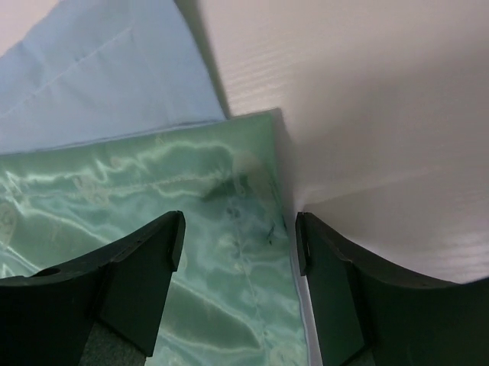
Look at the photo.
Question: Suppose you drive the end effector forward by 0.05 m. Would you still come up short of the blue cloth at 108,69? True or false?
Answer: True

Question: Distance between end-effector fingertips and the green cloth at 70,201? [m]
Answer: 0.137 m

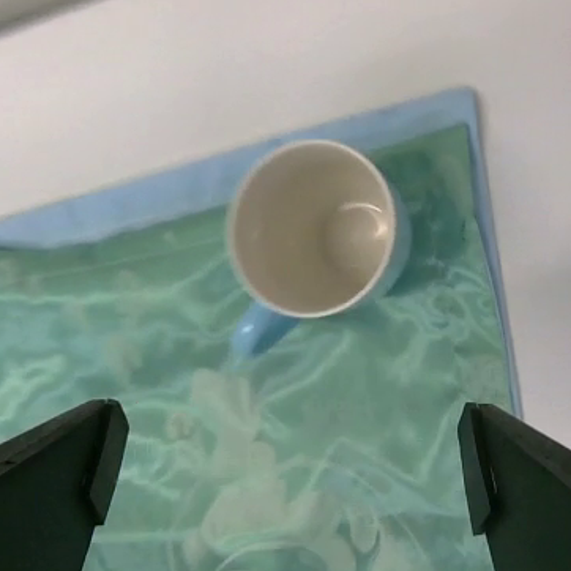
Question: Suppose you drive the end effector forward by 0.1 m. Would you still come up short of the cup at 319,231? True or false?
Answer: True

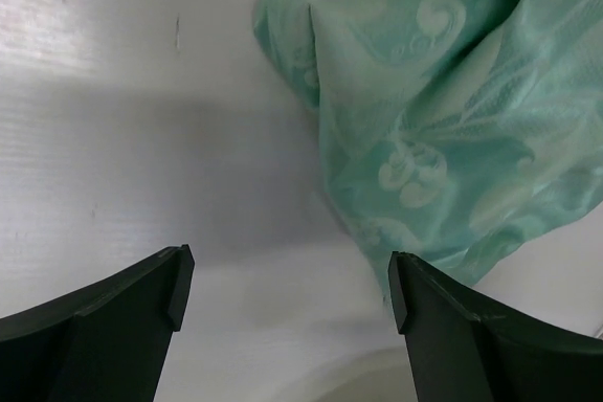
Question: Suppose you drive the end effector forward by 0.05 m. Would you still come up short of the pale blue cloth at 470,84? True or false?
Answer: True

